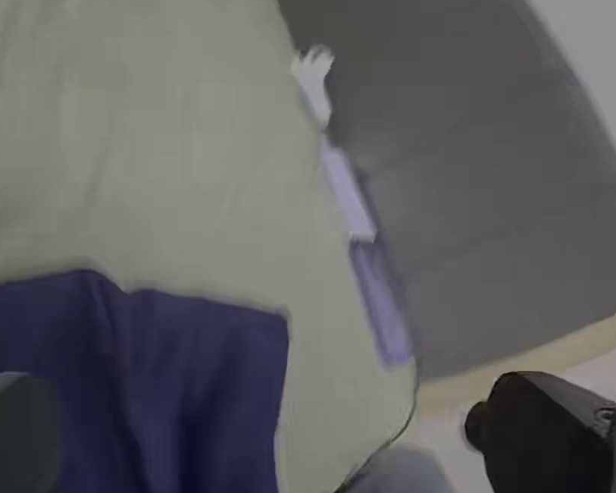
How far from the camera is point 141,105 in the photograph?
34.8cm

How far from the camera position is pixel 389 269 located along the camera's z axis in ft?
2.04

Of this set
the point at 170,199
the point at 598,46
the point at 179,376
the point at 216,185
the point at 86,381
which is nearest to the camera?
the point at 86,381

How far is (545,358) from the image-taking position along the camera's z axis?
52.0 cm

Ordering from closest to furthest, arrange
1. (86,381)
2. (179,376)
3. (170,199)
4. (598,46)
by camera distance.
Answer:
(86,381), (179,376), (170,199), (598,46)

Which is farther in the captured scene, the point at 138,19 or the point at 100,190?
the point at 138,19

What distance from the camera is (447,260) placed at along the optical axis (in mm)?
578

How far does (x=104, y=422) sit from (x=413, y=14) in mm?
664

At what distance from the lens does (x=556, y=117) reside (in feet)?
1.64

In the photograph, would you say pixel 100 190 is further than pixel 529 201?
No

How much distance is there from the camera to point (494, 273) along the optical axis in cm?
54.5

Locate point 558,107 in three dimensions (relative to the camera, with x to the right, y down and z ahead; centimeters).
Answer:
(34.2, -17.5, 49.9)

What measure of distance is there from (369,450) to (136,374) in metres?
0.32

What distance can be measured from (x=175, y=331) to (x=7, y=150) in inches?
6.51

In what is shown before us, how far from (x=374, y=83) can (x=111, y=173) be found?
0.47m

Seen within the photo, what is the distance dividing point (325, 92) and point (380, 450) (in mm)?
538

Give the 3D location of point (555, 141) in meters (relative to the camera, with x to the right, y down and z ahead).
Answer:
(0.331, -0.128, 0.503)

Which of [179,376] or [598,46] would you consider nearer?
[179,376]

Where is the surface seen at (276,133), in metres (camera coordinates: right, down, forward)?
(-0.042, -0.150, 0.557)

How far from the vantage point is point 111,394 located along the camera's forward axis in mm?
228

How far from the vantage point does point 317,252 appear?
0.53 meters

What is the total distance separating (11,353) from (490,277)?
0.54m

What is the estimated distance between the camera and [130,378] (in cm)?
24.1
